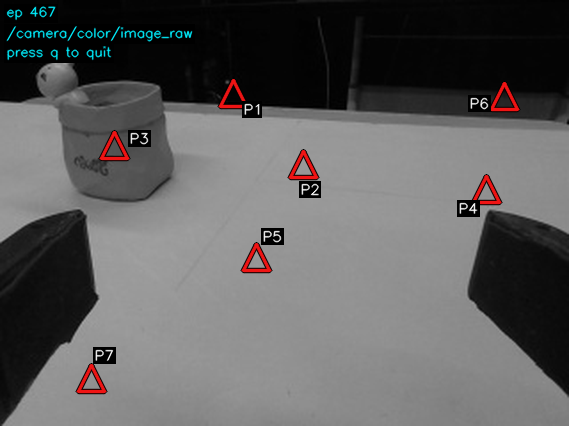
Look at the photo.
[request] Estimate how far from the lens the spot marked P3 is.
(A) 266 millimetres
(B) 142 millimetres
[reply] A
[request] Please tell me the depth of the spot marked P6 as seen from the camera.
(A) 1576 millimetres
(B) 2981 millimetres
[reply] A
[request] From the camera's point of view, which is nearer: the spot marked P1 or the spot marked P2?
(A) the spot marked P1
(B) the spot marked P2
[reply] B
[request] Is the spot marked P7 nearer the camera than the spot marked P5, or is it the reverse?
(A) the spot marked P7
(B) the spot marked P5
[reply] A
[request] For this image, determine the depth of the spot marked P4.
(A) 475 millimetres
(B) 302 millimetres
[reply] B
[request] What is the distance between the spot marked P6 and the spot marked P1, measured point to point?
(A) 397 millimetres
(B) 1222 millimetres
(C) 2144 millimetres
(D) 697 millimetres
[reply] B
